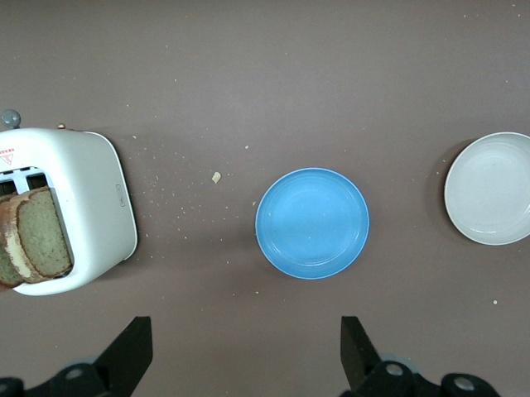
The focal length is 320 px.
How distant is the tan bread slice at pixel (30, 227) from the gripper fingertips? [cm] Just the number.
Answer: 33.7
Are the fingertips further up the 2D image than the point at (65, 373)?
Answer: yes
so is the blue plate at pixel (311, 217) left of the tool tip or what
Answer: no
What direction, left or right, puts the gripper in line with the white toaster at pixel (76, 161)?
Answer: left
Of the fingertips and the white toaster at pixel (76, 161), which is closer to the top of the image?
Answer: the white toaster at pixel (76, 161)
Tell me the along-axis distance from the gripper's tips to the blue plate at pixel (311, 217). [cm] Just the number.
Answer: 41.1
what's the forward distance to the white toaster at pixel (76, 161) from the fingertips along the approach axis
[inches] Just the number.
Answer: 10.7
